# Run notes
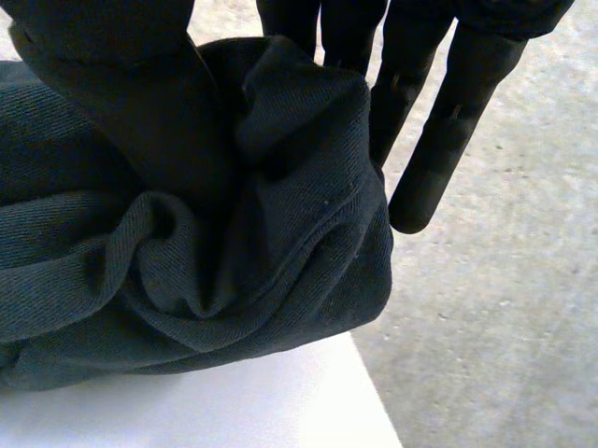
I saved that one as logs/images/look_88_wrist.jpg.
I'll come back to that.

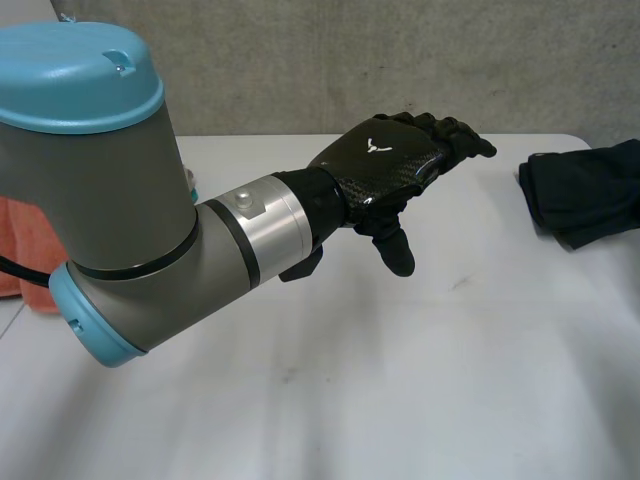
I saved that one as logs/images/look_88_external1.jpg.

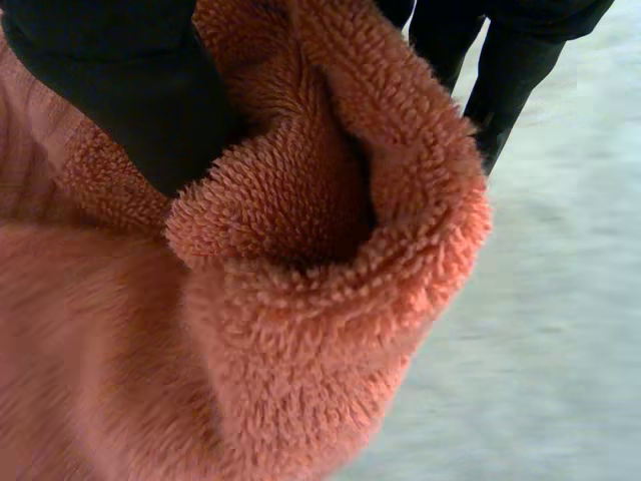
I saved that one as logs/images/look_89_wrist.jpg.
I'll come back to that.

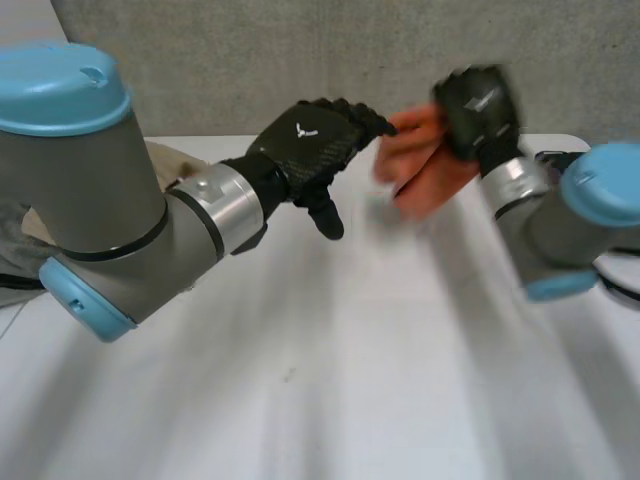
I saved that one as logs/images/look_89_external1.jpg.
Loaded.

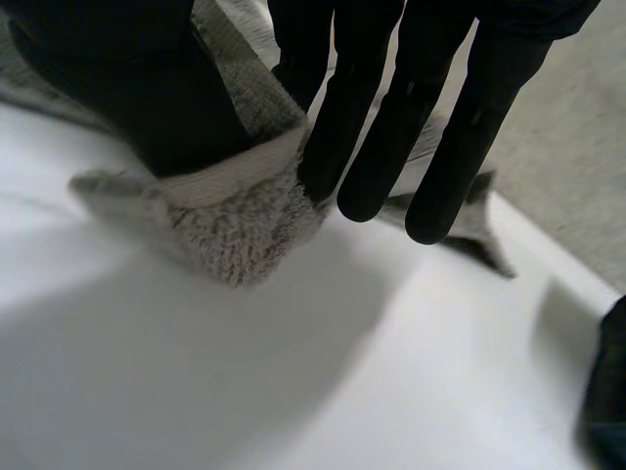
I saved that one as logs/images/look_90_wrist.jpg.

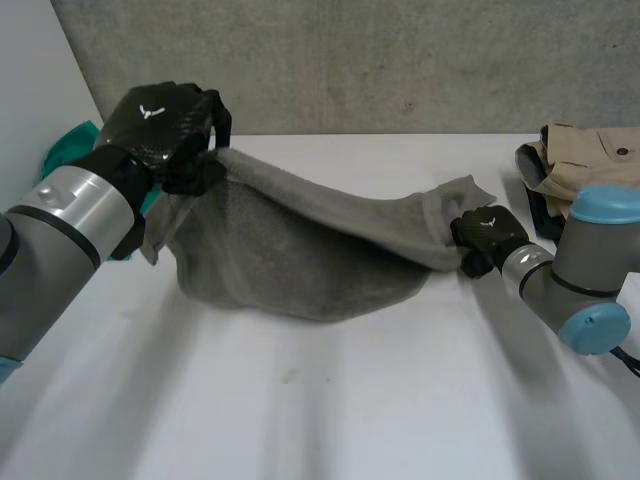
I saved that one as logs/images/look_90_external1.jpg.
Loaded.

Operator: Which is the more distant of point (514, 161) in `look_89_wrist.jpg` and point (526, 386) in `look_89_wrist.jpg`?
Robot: Point (514, 161) in `look_89_wrist.jpg`.
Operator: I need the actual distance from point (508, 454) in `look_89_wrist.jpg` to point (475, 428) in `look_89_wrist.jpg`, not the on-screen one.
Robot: 0.043 m.
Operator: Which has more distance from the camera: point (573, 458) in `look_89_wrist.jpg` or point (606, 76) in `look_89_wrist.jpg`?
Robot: Point (606, 76) in `look_89_wrist.jpg`.
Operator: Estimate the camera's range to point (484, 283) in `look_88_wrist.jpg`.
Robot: 0.603 m.
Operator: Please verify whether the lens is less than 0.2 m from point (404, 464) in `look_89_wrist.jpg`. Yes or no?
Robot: No.
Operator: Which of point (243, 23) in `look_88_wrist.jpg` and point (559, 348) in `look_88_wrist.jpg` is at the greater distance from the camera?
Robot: Point (559, 348) in `look_88_wrist.jpg`.
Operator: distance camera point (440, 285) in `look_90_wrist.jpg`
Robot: 0.201 m.
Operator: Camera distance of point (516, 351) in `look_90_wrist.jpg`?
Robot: 0.194 m.
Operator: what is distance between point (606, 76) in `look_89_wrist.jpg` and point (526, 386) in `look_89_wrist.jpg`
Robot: 0.449 m.
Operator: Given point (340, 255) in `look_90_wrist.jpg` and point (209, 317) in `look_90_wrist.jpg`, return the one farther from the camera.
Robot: Point (340, 255) in `look_90_wrist.jpg`.
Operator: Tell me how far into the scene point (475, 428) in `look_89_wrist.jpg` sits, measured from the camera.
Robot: 0.465 m.
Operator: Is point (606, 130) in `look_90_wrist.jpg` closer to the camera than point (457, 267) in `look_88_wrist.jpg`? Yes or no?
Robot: Yes.
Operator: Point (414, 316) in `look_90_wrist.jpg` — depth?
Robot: 0.165 m.
